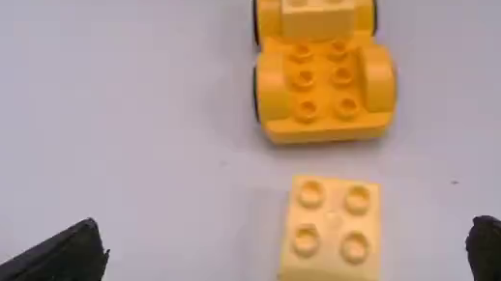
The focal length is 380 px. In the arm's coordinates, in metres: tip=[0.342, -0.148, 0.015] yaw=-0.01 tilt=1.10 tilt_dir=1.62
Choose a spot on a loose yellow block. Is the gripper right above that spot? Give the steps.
Loose yellow block: pixel (330, 254)
Spot straight below the gripper: (299, 270)
Error right in the picture ≈ 0.011 m
Error up in the picture ≈ 0.004 m
Picture right, in the arm's axes = (cos(yaw), sin(yaw)) = (cos(-0.01), sin(-0.01)) = (1.000, -0.010)
Picture up, in the arm's axes = (-sin(yaw), cos(yaw)) = (0.010, 1.000)
Move = error right × picture right + error up × picture up = 0.011 × (1.000, -0.010) + 0.004 × (0.010, 1.000) = (0.011, 0.004) m
New position = tip + move = (0.342, -0.148) + (0.011, 0.004) = (0.353, -0.144) m
Length of the move = √(0.011² + 0.004²) = 0.012 m
Lined up (within 0.02 m)? 0.012 < 0.02, so yes
